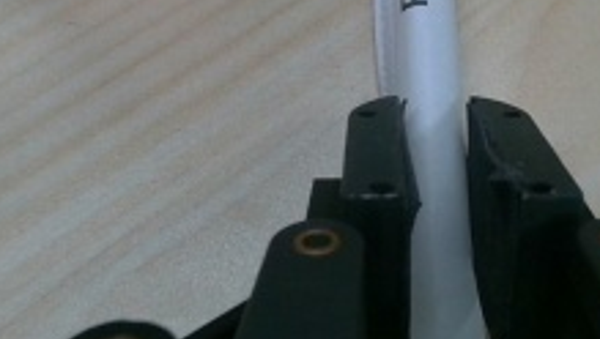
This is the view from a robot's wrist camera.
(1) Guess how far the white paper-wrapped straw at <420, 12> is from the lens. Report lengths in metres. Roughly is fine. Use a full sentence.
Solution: The distance between the lens and the white paper-wrapped straw at <420, 12> is 0.10 metres.
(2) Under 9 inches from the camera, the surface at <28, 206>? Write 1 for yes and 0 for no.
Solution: 1
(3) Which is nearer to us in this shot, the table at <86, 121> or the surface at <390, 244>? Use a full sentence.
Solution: Of the table at <86, 121> and the surface at <390, 244>, the camera is closer to the surface at <390, 244>.
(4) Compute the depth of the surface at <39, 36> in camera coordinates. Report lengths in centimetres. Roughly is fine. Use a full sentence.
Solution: The surface at <39, 36> is at a depth of 13 centimetres.
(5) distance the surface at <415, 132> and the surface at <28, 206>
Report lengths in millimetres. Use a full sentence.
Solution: The actual distance between the surface at <415, 132> and the surface at <28, 206> is close to 73 millimetres.
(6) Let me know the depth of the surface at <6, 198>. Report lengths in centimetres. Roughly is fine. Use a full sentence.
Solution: The depth of the surface at <6, 198> is 12 centimetres.
